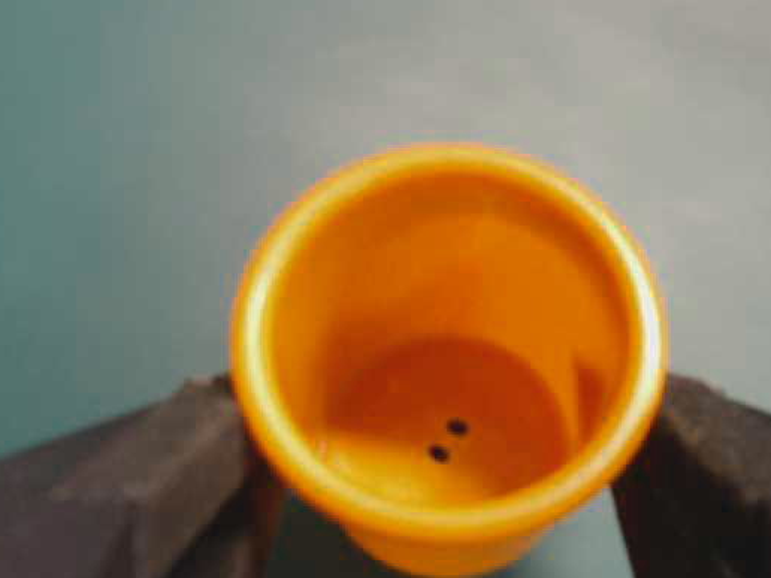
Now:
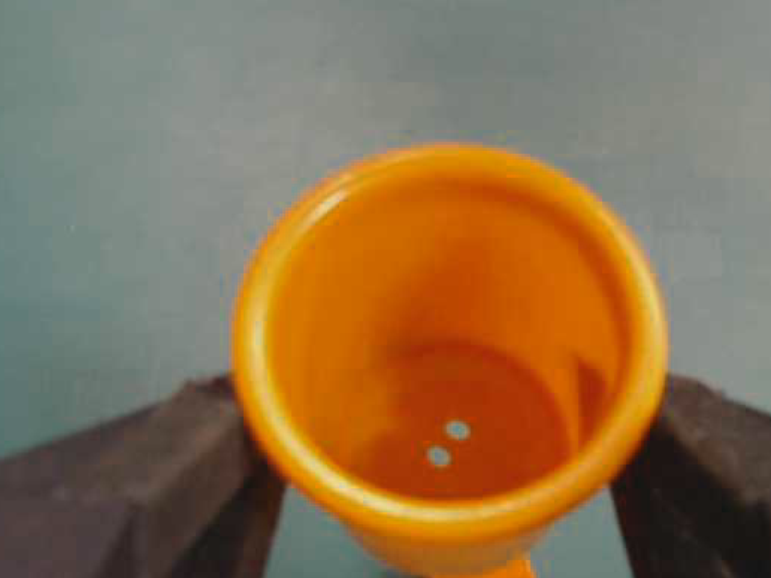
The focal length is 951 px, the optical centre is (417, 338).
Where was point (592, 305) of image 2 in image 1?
moved
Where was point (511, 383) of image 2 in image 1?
moved
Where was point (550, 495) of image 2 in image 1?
moved
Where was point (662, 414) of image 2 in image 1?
on the gripper
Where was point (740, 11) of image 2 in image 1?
out of view
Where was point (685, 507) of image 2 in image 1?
on the gripper
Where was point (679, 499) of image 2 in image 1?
on the gripper
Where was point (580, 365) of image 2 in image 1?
moved
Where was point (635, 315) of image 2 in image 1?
moved
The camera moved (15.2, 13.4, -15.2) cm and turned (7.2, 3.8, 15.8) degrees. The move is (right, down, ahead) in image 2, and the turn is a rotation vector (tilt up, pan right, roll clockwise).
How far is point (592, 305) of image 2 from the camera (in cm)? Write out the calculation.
Same point in image 1: it moved, so can't triangulate
Depth ≈ 13.1 cm
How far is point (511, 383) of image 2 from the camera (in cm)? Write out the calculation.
Same point in image 1: it moved, so can't triangulate
Depth ≈ 16.1 cm
